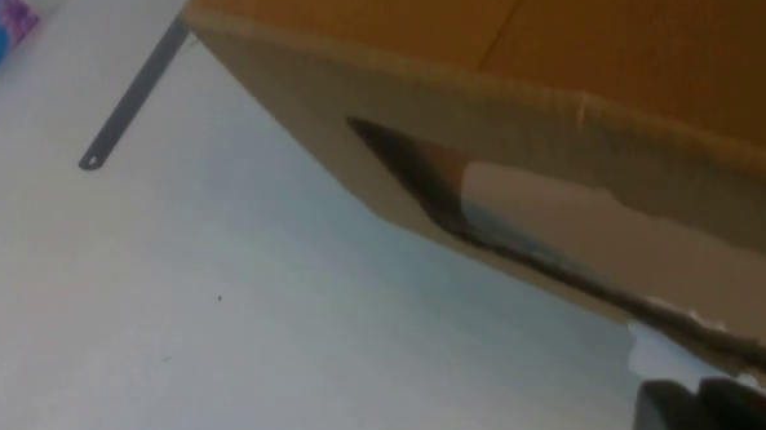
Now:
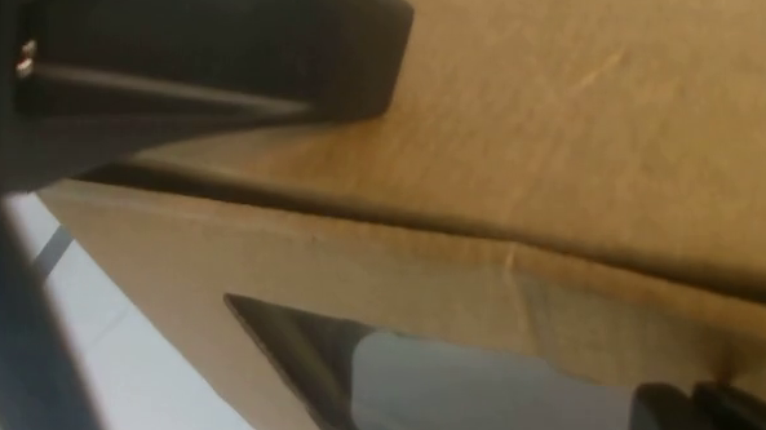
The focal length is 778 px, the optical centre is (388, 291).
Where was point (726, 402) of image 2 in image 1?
on the gripper
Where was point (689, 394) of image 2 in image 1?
on the gripper
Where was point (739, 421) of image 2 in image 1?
on the gripper
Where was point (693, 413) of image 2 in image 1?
on the gripper
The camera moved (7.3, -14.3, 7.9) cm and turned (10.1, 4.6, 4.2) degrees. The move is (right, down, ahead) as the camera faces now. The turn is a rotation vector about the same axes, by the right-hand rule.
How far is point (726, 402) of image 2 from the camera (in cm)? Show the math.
In image 1: it moves with the camera, so can't triangulate
Depth by eye ≈ 10.1 cm
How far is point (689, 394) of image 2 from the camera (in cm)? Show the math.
In image 1: it moves with the camera, so can't triangulate
Depth by eye ≈ 11.5 cm
